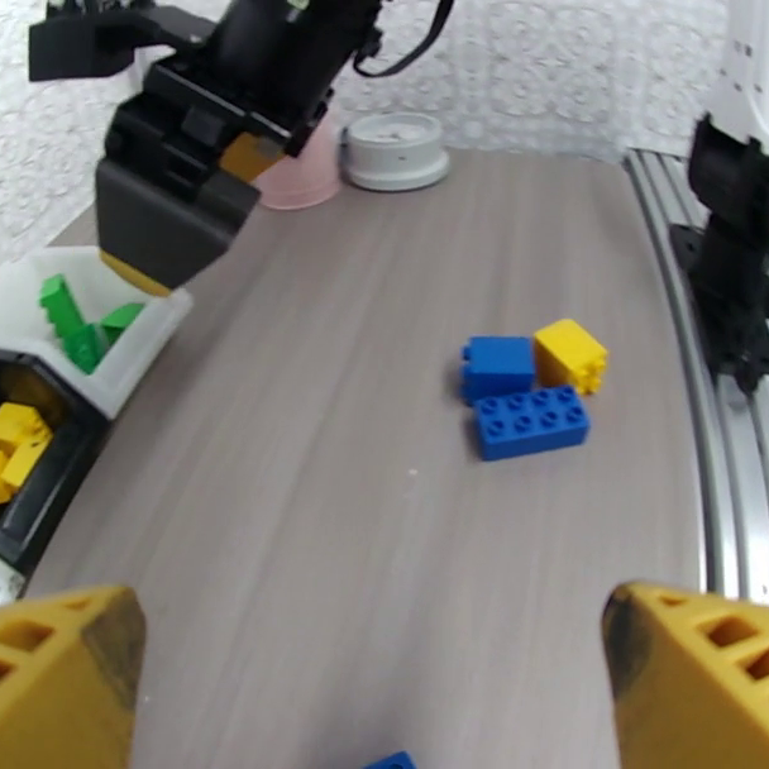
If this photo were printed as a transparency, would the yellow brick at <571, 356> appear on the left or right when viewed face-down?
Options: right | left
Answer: left
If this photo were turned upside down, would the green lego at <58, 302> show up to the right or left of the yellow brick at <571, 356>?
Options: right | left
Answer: right
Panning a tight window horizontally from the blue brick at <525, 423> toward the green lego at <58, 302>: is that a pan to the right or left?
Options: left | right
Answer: left
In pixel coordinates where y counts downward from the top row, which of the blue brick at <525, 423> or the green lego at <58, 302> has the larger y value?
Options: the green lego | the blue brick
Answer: the blue brick
